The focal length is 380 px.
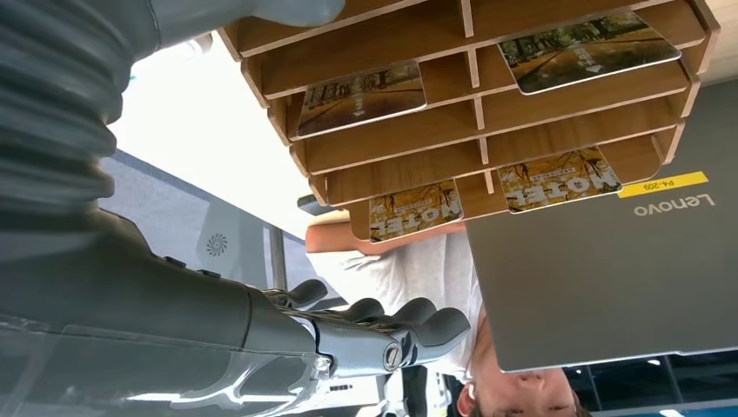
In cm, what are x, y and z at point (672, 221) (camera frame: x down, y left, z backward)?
(0.6, -24.5, -29.9)

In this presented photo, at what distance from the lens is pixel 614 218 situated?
313 mm

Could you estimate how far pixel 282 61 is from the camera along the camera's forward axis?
0.17 metres

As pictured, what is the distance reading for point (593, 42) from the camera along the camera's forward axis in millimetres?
135

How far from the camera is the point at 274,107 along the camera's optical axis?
17.6 cm

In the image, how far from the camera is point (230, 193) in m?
0.47

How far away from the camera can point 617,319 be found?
0.27 meters

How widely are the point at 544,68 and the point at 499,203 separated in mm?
97

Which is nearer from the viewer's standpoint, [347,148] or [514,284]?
[347,148]

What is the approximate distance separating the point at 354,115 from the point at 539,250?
241 mm

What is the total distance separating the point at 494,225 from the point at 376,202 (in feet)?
0.54

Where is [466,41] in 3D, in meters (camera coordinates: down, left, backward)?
(-0.069, -0.039, -0.149)

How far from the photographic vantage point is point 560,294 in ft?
0.97

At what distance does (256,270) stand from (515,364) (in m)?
1.33

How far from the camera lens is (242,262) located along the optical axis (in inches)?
54.86

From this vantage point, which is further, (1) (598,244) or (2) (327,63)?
(1) (598,244)

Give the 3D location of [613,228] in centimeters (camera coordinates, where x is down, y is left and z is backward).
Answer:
(1.3, -20.4, -30.9)

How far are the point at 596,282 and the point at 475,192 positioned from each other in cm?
14.9

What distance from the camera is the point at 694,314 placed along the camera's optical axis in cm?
26.2

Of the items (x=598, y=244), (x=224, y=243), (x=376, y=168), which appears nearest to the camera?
(x=376, y=168)

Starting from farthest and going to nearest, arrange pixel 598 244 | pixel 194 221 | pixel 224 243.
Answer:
pixel 194 221 → pixel 224 243 → pixel 598 244

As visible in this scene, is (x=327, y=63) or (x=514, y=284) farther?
(x=514, y=284)

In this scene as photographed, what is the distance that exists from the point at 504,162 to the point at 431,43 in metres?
0.08
